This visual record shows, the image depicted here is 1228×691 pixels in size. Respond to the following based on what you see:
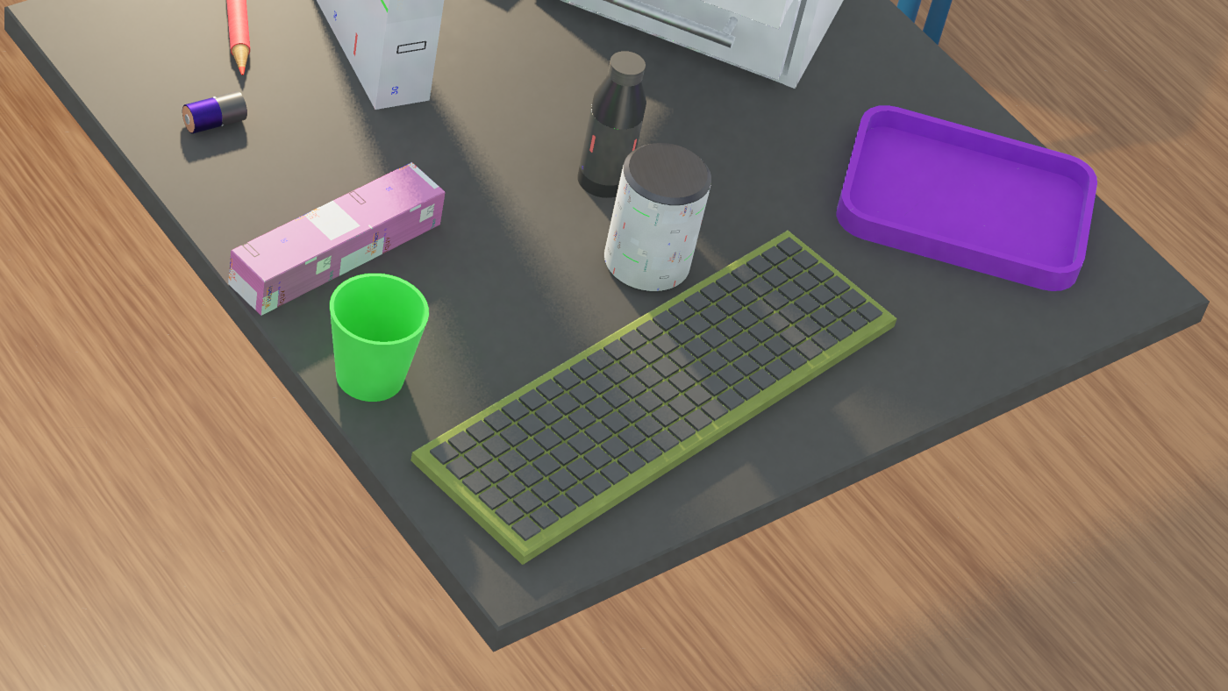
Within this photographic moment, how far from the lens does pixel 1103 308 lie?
2.42 meters

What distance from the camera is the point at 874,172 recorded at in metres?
2.50

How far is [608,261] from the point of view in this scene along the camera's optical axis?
2.35 meters

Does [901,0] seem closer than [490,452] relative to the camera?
No

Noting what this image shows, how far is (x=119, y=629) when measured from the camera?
10.198 feet

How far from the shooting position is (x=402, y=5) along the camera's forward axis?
237.4cm

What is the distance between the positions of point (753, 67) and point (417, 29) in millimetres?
334

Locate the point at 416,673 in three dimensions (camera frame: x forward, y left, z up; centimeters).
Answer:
(313.1, 22.3, -37.0)

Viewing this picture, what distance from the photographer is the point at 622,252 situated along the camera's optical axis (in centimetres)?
232.6

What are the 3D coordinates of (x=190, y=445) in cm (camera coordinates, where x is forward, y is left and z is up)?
(330.9, 50.4, -12.0)

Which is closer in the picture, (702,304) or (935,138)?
(702,304)

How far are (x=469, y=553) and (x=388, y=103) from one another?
1.661 feet

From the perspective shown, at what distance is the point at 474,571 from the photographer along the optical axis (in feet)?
6.93

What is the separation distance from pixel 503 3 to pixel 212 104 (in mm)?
330

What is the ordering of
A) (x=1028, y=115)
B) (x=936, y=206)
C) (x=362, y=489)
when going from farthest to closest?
(x=1028, y=115)
(x=362, y=489)
(x=936, y=206)

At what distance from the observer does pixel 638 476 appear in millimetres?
2185

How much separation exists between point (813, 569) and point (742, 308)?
104.9 centimetres
